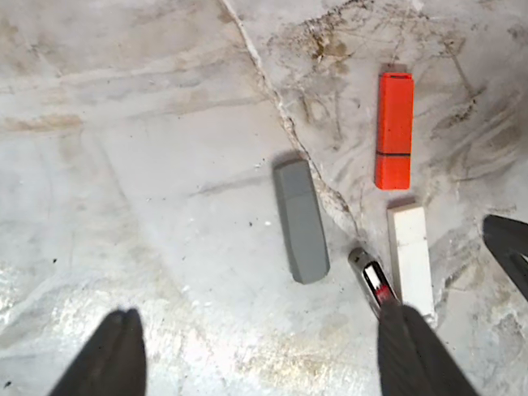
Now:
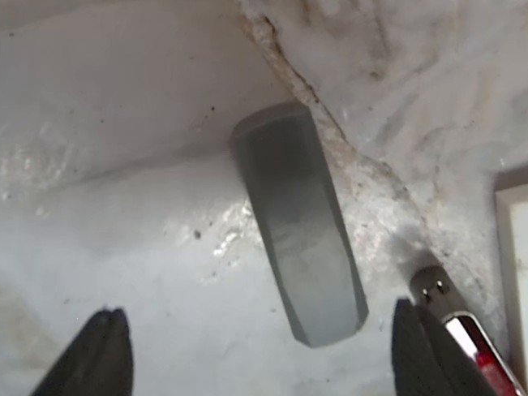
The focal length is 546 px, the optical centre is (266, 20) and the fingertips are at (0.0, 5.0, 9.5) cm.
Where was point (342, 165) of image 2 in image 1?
[319, 191]
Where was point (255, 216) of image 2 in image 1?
[279, 215]
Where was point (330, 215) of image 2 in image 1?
[316, 217]
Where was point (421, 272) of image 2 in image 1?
[353, 250]
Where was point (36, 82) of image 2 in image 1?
[186, 141]
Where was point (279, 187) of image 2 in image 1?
[292, 201]
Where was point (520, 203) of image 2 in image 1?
[397, 212]
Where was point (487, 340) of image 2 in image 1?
[384, 277]
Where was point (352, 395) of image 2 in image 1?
[318, 321]
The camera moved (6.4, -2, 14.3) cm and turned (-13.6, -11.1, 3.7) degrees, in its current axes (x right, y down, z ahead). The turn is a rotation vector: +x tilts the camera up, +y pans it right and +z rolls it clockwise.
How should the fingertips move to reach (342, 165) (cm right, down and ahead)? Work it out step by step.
Same point in image 1: (319, 191)
Lens distortion: small, but non-square pixels can throw off triangulation
Depth by eye ≈ 12.8 cm
Right of the camera ≈ 1.8 cm
Down from the camera ≈ 3.2 cm
Offset = (right, down, depth) - fingertips = (1.8, 3.2, 12.8) - (0.0, 5.0, 9.5) = (1.8, -1.8, 3.3) cm
Between the fingers? no
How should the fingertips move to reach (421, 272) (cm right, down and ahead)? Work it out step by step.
Same point in image 1: (353, 250)
Lens distortion: small
With the camera's turn undone = (353, 250) rotated by (13.6, 11.1, -3.7) degrees = (467, 107)
Disparity in y = 107 - 272 = -165 px
Pixels from centre = 107 - 20 = 87 px
Depth = (focal length · move down - pixels from centre · move ahead) / disparity = (546 · (-2) - 87 · 14.3) / (-165) = (-1092 - 1244.1) / (-165) = -2336.1 / (-165) = 14.2 cm
Right of the camera ≈ 4.0 cm
Down from the camera ≈ 6.1 cm
Offset = (right, down, depth) - fingertips = (4.0, 6.1, 14.2) - (0.0, 5.0, 9.5) = (4.0, 1.1, 4.7) cm
Between the fingers? no
